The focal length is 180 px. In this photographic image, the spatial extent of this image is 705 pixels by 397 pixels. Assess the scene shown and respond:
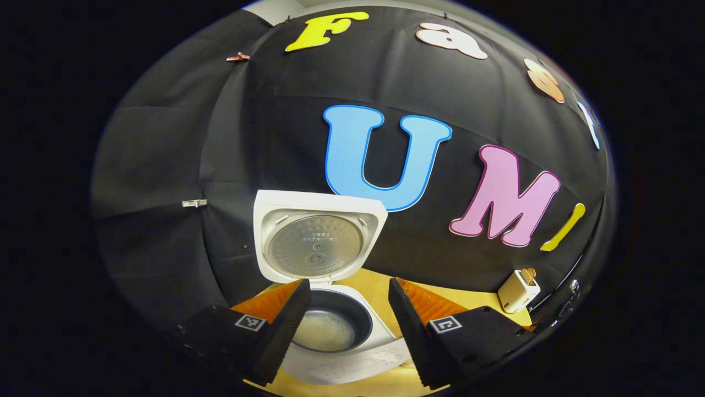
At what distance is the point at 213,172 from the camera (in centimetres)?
51.6

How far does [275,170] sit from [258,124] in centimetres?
21.2

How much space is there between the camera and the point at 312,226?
292mm

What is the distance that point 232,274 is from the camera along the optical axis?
2.019ft

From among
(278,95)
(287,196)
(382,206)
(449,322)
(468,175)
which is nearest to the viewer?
(449,322)

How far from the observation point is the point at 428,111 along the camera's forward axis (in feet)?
1.152

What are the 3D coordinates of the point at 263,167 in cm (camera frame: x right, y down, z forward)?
(-33.2, -15.6, 58.4)

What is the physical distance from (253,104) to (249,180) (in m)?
0.347

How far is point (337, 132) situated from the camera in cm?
44.5

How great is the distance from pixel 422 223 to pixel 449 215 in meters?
0.087

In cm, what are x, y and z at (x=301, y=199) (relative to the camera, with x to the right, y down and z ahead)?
(-7.8, -0.9, 25.9)

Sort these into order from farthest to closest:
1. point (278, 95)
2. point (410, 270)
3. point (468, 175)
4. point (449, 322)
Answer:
point (410, 270) → point (278, 95) → point (468, 175) → point (449, 322)

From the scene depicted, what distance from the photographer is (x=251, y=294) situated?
691 mm

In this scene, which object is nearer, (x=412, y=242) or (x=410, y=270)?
(x=412, y=242)

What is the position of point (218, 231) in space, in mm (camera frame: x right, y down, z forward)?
(-559, 127, 571)

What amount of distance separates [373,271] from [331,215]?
51.6 cm

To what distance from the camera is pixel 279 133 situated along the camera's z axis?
1.655 feet

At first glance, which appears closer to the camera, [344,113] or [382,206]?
[382,206]

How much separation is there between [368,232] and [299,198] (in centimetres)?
16.4

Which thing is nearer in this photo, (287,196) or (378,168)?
(287,196)

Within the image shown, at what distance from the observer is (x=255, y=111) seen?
49.6 centimetres

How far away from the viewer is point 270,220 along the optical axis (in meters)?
0.252

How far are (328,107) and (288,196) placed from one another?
341 mm
